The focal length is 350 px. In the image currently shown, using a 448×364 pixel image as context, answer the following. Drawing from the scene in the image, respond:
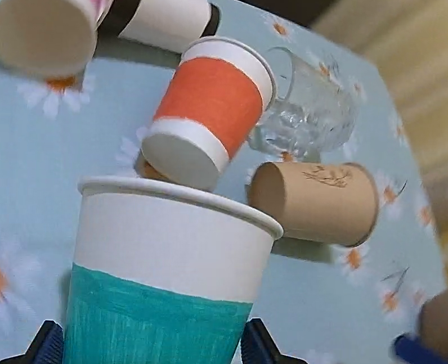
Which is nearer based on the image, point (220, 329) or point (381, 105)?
point (220, 329)

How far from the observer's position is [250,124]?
239mm

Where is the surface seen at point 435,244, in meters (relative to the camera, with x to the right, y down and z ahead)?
(0.329, 0.077, 0.456)

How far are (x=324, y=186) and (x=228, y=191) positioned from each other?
7.3cm

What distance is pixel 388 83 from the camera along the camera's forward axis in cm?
101.7

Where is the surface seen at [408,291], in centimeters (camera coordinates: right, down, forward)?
(23.1, 11.9, 36.8)

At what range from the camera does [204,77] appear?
0.223m

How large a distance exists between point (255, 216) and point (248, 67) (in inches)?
6.36

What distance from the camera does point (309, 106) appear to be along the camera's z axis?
0.283 metres

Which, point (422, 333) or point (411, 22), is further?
point (411, 22)

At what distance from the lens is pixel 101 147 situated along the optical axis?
224 mm

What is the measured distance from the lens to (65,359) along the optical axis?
0.091 metres

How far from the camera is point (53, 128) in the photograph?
21.1 cm

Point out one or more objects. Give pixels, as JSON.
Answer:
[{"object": "teal band", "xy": [159, 331]}]

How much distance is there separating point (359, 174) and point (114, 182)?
0.728 feet

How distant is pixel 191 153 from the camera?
20.9 cm

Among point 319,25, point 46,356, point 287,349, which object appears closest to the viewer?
point 46,356

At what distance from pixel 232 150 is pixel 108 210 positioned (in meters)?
0.141
